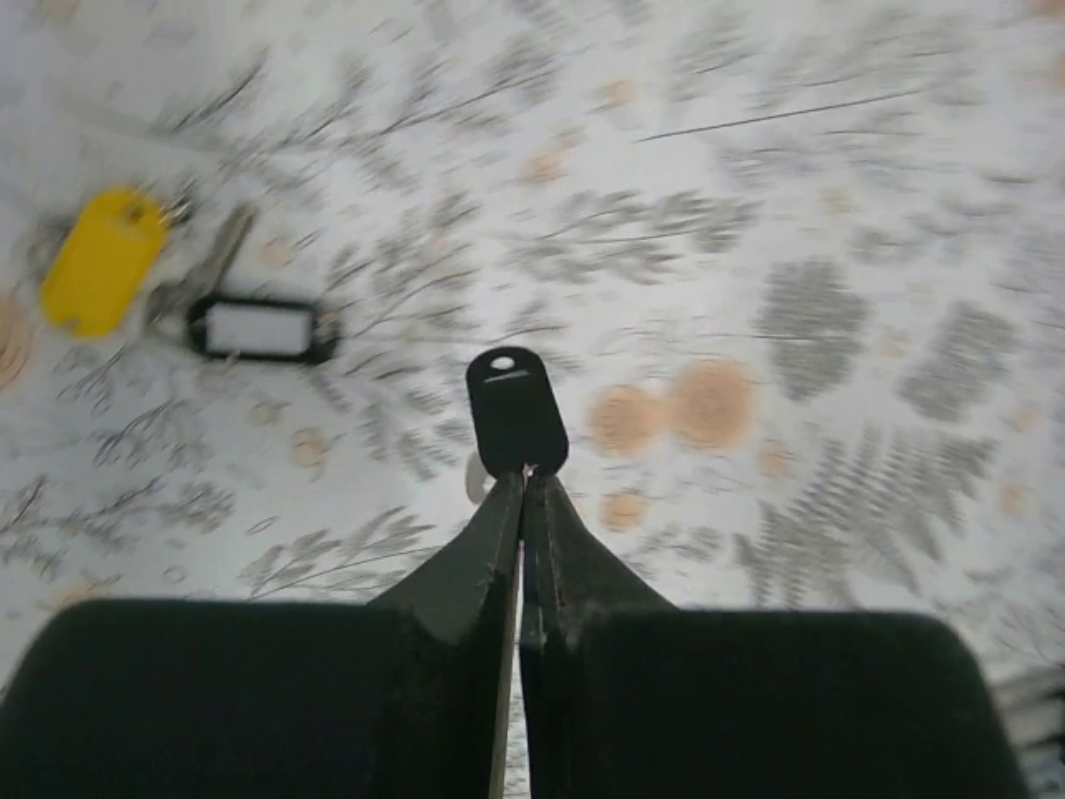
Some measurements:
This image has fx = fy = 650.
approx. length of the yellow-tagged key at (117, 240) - 0.05 m
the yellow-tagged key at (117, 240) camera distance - 0.20 m
